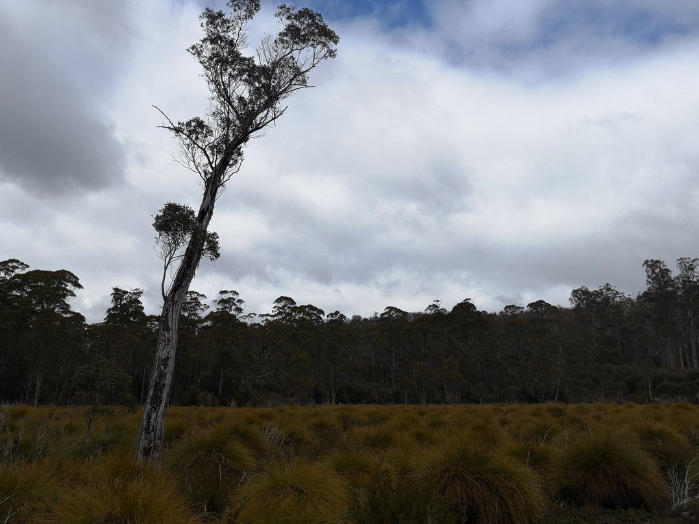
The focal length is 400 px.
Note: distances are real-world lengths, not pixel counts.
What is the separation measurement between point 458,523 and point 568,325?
63934 millimetres

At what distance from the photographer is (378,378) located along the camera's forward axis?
47.8m

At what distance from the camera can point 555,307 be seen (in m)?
49.7

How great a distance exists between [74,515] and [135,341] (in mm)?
34794

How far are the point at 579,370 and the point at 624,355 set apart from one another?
1952cm

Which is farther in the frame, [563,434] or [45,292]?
[45,292]

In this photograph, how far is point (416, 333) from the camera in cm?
4743

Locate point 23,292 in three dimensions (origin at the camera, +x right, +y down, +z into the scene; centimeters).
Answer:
(-2840, 265, 3505)

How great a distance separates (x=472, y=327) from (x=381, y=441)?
39.9 meters

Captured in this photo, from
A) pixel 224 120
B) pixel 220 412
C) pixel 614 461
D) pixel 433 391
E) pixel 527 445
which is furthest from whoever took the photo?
pixel 433 391

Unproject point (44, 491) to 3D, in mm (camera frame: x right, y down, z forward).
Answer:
(-3754, 2825, 4946)

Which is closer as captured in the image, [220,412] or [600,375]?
[220,412]

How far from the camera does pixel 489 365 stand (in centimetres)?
4364

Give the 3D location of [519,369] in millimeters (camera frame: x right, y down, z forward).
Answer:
(18408, 11724, 43513)

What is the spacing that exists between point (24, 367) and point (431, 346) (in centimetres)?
3958

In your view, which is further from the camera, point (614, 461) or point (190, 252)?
point (190, 252)

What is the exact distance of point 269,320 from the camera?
1603 inches

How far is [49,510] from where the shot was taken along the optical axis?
455 centimetres

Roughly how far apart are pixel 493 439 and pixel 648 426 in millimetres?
3770

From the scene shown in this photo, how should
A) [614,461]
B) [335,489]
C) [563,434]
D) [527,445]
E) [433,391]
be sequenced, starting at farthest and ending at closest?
[433,391] > [563,434] > [527,445] > [614,461] > [335,489]

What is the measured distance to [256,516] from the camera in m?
3.90

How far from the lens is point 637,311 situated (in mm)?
54846

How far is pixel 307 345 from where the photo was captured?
41874mm
